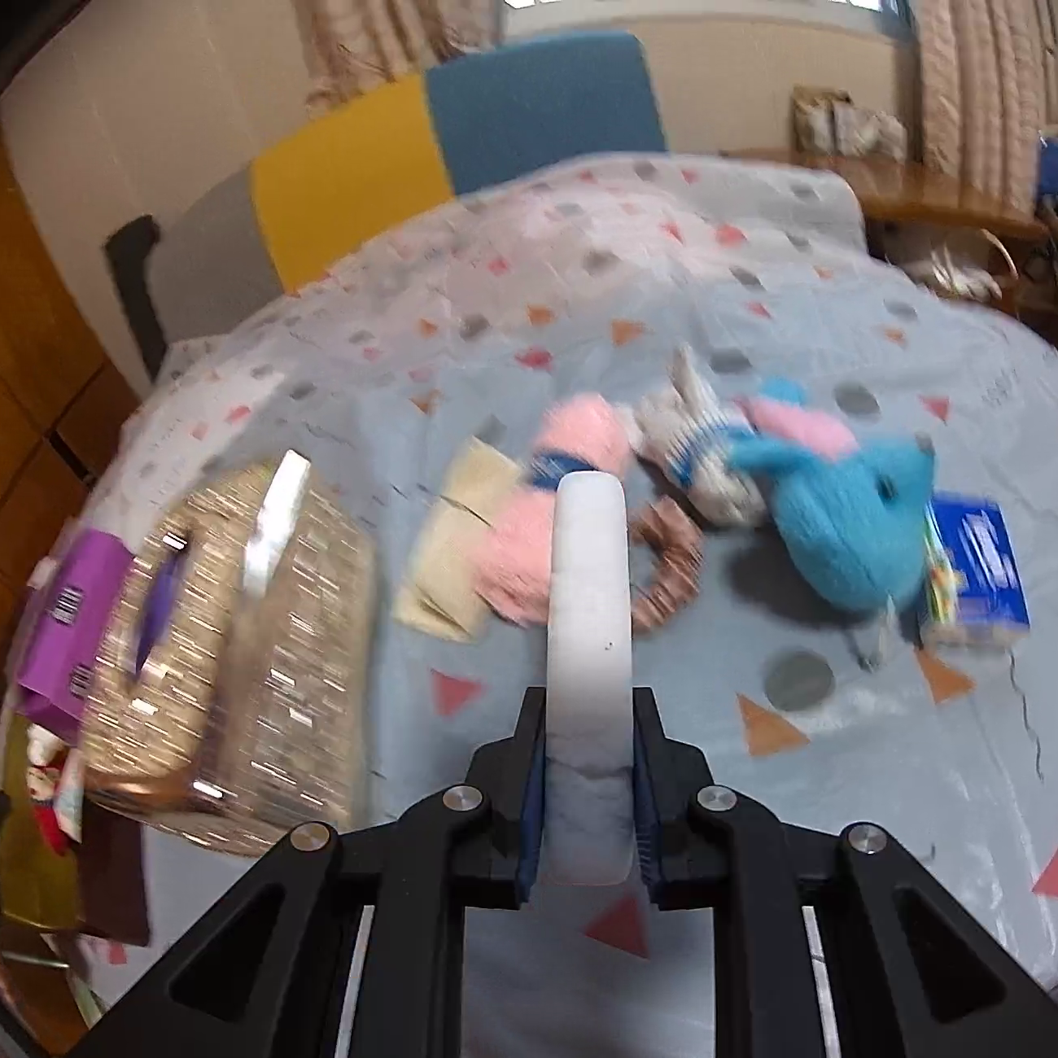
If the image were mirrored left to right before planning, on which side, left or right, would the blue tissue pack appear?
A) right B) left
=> B)
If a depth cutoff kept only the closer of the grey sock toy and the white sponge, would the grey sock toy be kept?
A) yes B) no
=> B)
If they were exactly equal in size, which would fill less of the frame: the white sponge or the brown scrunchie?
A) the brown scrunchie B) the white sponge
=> A)
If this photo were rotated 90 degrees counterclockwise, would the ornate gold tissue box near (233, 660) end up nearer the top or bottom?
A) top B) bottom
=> B)
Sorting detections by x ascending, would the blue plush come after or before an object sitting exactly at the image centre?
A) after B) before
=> A)
